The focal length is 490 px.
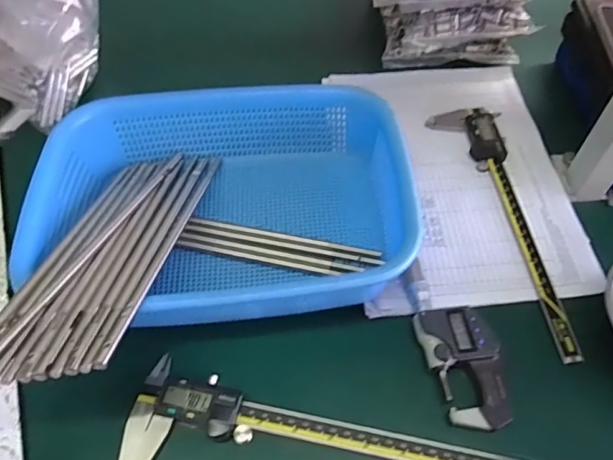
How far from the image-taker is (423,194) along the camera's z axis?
0.466m

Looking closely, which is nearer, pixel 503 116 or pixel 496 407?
pixel 496 407

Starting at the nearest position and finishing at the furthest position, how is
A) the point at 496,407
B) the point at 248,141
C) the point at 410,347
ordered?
the point at 496,407 → the point at 410,347 → the point at 248,141

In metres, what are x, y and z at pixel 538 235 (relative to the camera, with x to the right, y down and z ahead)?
(0.211, 0.005, 0.430)

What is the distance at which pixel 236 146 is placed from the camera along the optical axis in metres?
0.494

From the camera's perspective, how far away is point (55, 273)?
0.349 metres

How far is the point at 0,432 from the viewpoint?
35.6 centimetres

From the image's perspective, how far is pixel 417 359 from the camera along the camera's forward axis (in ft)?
1.217

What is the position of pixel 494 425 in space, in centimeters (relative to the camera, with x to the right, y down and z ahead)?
(13.4, 13.8, 33.4)

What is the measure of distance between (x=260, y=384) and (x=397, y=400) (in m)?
0.105

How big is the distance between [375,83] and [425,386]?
1.108 feet

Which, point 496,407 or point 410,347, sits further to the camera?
point 410,347

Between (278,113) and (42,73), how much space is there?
9.77 inches

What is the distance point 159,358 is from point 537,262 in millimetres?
322

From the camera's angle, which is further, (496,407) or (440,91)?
(440,91)

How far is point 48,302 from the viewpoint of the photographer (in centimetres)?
32.4

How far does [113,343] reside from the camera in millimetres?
294

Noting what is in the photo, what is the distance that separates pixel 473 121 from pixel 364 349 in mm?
269

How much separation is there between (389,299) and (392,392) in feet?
0.244

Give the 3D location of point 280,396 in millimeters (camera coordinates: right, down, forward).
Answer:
(-20, 127, 375)

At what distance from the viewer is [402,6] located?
0.509 metres

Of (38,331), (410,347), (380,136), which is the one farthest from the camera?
(380,136)

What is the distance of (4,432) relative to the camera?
357mm
